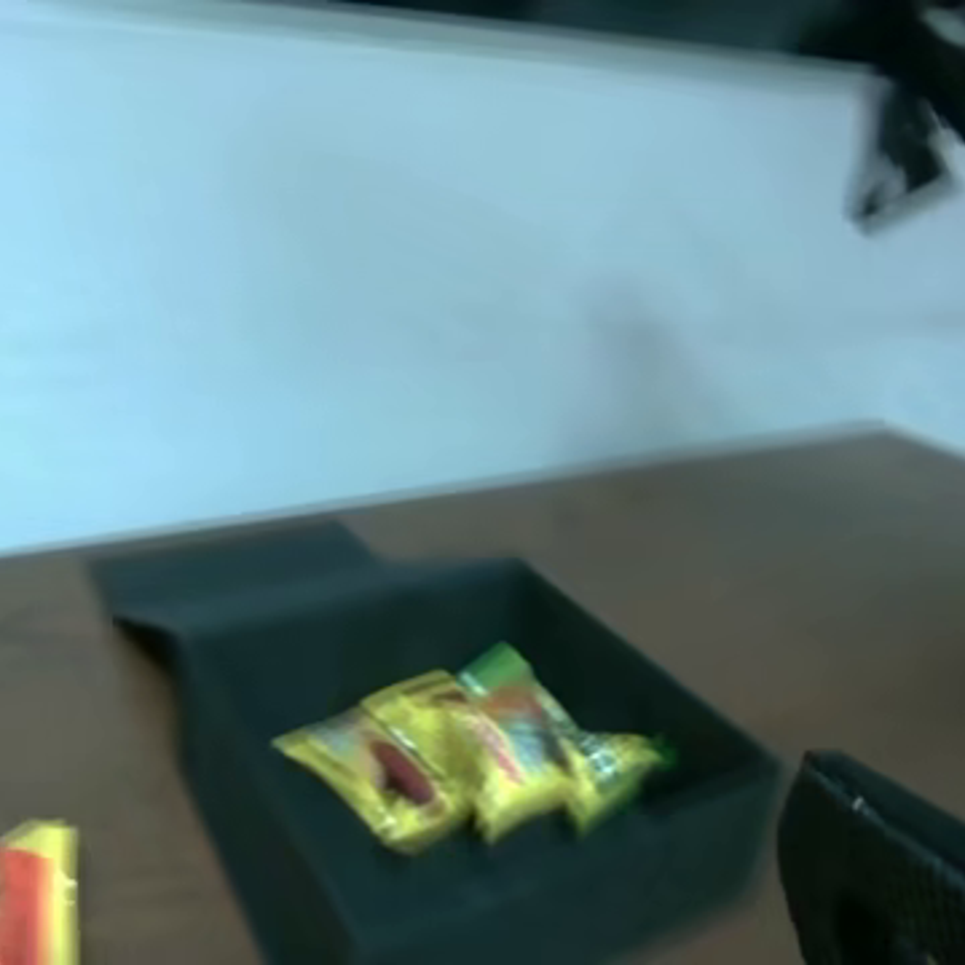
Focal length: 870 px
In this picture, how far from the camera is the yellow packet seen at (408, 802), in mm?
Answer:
389mm
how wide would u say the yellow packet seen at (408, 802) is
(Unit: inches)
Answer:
1.4in
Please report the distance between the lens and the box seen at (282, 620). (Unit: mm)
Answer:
425mm
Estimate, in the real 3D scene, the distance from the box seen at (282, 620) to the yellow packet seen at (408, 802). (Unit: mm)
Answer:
103mm
